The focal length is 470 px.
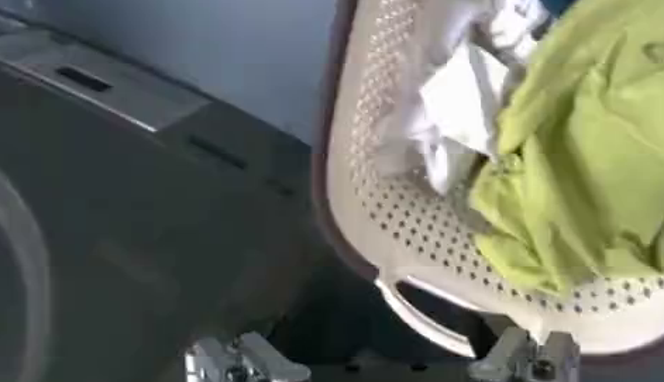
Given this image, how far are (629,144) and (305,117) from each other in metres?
0.383

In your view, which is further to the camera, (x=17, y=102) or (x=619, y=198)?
(x=17, y=102)

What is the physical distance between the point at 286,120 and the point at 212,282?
260 mm

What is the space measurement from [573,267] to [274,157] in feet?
1.213

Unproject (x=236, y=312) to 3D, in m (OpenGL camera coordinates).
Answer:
(-0.088, -0.112, -0.431)

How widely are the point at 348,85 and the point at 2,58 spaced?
545mm

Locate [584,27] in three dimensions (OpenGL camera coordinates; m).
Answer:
(0.186, 0.120, -0.337)

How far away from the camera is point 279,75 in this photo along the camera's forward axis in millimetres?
600

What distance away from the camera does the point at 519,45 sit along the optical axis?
0.362 m

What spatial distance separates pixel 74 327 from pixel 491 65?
0.401 metres

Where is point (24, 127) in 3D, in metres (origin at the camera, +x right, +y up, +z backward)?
(-0.348, 0.071, -0.550)

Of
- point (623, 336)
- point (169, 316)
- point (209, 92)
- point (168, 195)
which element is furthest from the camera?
point (209, 92)

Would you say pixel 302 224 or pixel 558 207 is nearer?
pixel 558 207

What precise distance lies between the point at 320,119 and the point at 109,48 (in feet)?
1.626

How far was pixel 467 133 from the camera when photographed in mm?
385

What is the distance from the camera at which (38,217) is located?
466mm

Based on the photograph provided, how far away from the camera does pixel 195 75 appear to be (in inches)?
25.61

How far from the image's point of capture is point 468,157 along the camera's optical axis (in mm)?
435

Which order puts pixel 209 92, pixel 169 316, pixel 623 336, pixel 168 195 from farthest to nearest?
pixel 209 92 → pixel 168 195 → pixel 169 316 → pixel 623 336

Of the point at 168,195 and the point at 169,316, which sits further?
the point at 168,195

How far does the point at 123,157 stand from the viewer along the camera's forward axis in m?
0.541

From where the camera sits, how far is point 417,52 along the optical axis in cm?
38.9

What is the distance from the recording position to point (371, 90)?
383mm
